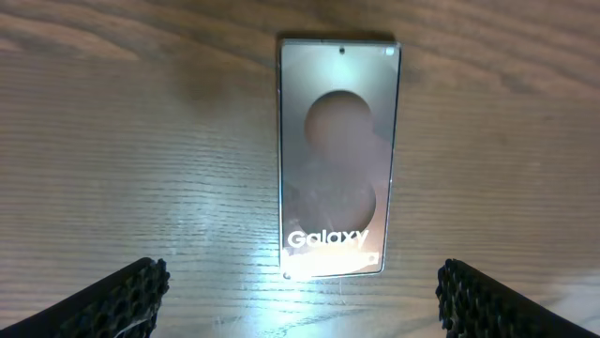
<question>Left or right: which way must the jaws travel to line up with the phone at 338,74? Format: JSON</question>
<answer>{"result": "right"}</answer>
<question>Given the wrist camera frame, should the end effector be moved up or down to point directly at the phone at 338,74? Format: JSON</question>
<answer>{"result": "up"}</answer>
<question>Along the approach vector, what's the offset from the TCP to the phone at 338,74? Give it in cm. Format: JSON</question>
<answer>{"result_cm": 12.5}</answer>
